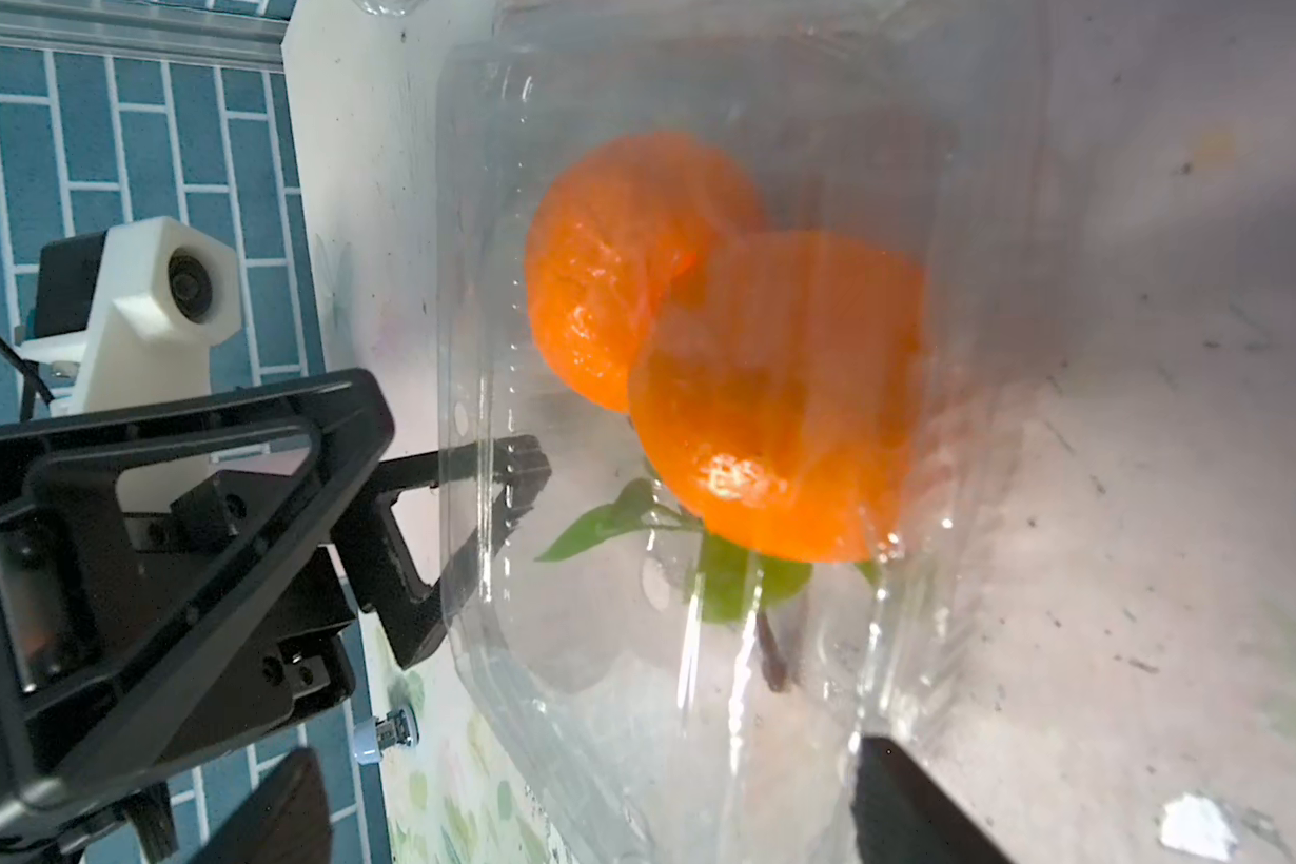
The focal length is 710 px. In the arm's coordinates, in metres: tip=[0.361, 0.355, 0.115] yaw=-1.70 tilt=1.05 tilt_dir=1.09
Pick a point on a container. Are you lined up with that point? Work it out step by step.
Container: at (881, 46)
Going straight down, the gripper lands at: (989, 589)
Error right in the picture ~ -0.031 m
Error up in the picture ~ 0.104 m
Picture right, in the arm's axes = (cos(yaw), sin(yaw)) = (cos(-1.70), sin(-1.70)) = (-0.129, -0.992)
Picture up, in the arm's axes = (-sin(yaw), cos(yaw)) = (0.992, -0.129)
Move = error right * picture right + error up * picture up = -0.031 * (-0.129, -0.992) + 0.104 * (0.992, -0.129) = (0.107, 0.017) m
Target = tip + move = (0.361, 0.355) + (0.107, 0.017) = (0.468, 0.372) m
Length of the move = sqrt(0.107**2 + 0.017**2) = 0.108 m
Lined up (within 0.02 m)? 0.108 >= 0.02, so no
